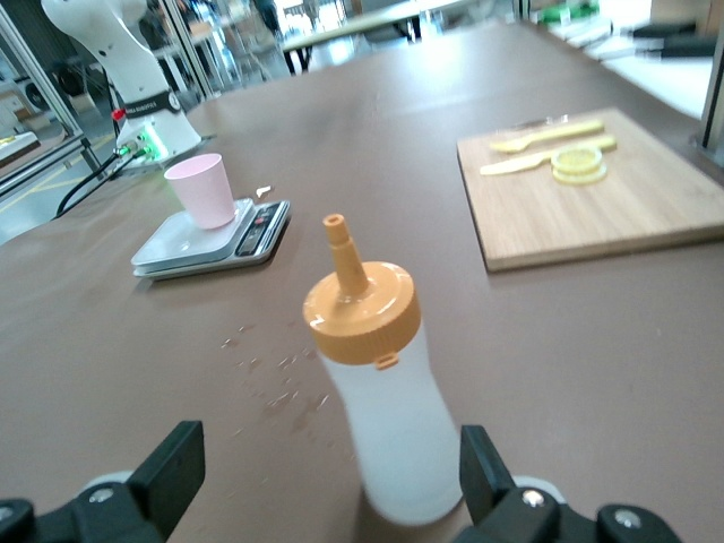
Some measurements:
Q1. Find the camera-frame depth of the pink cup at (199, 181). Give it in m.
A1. About 0.550 metres

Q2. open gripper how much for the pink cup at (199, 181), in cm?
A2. About 6.5 centimetres

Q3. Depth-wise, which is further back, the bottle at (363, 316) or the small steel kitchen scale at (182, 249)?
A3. The small steel kitchen scale

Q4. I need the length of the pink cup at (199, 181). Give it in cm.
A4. About 10.3 centimetres

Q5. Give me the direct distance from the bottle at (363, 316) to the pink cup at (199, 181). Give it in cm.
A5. About 44.1 centimetres

